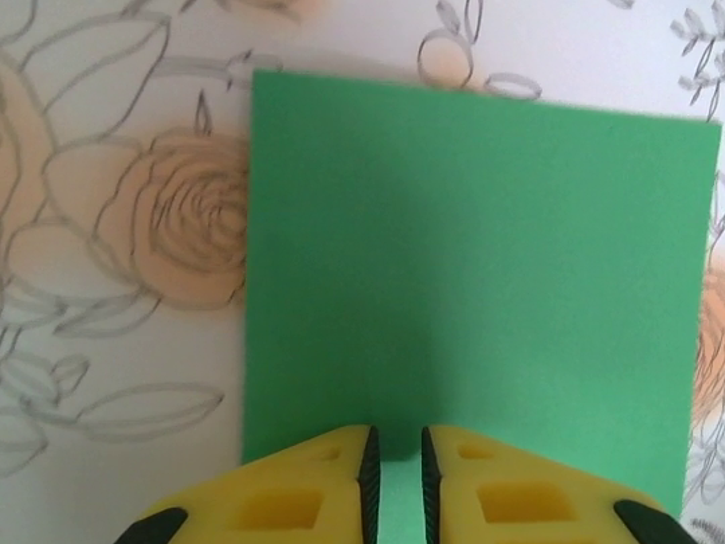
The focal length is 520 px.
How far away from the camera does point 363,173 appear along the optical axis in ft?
0.272

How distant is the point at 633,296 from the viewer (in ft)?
0.339

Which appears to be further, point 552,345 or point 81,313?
point 552,345

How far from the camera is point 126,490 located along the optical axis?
0.278 feet

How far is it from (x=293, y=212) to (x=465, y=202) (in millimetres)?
29

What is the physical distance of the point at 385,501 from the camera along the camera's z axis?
98mm

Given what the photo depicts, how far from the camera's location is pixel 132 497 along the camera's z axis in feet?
0.280

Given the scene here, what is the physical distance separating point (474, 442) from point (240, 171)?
0.179 feet

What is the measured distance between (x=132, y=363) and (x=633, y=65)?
0.331 ft

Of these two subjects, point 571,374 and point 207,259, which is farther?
point 571,374

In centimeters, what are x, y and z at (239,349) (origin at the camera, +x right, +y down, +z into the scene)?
(-1.9, 1.2, 8.5)

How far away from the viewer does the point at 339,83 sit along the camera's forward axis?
7.9 centimetres

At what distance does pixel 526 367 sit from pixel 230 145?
0.219 feet

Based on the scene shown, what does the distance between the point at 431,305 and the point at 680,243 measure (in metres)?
0.057

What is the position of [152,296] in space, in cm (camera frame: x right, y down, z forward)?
(-3.1, 0.4, 7.9)

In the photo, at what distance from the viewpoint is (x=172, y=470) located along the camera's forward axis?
0.086 metres

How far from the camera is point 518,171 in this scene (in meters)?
0.090

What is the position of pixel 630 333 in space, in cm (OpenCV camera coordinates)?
(5.5, 1.3, 10.5)

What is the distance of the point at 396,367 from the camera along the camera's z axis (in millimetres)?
92

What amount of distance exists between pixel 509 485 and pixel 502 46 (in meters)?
0.068
